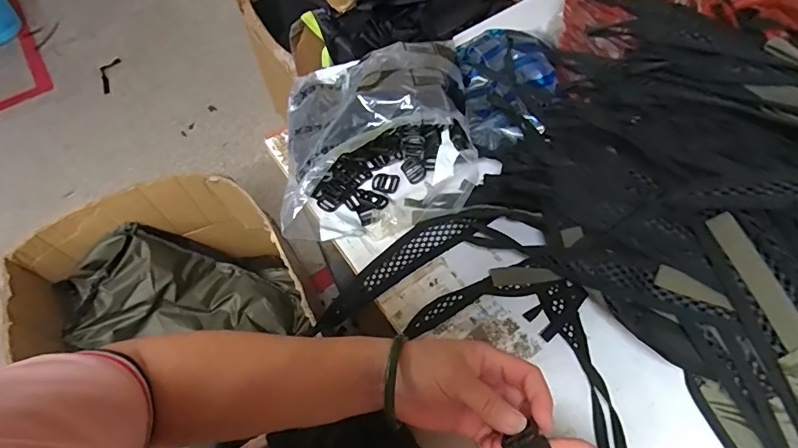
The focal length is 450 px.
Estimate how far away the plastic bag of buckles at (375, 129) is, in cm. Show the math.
Edges: (289, 163), (498, 163)
True span ~ 27.1 cm
Span in pixels = 498 - 289 = 209 px
Depth = focal length * true span / span in pixels = 450 * 27.1 / 209 = 58.3 cm
